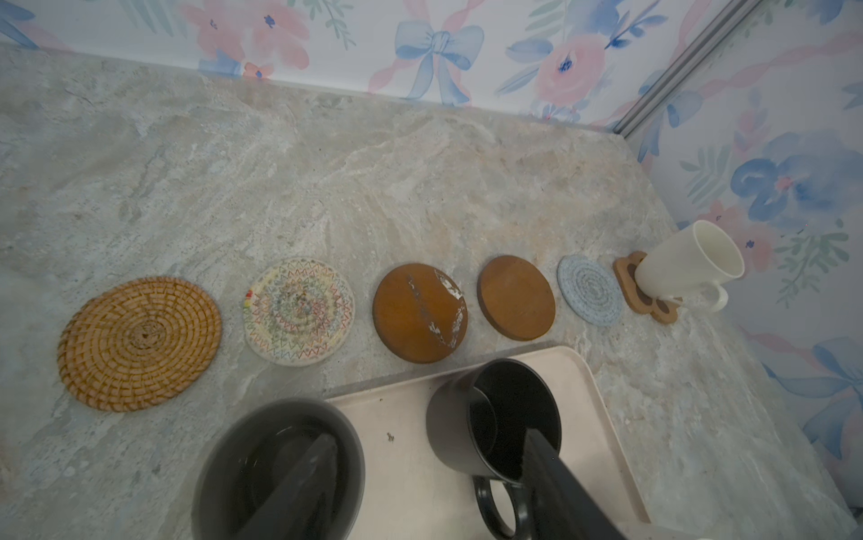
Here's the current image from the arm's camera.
The span of the clean brown disc at (516, 297) from edge to edge is 10.9cm.
The real-world distance between the coiled tan rattan coaster at (140, 343) and the clean brown disc at (516, 297) is approximately 38.0cm.
The estimated depth of the blue-grey spiral-woven coaster at (589, 289) from the camera is 44.0cm.
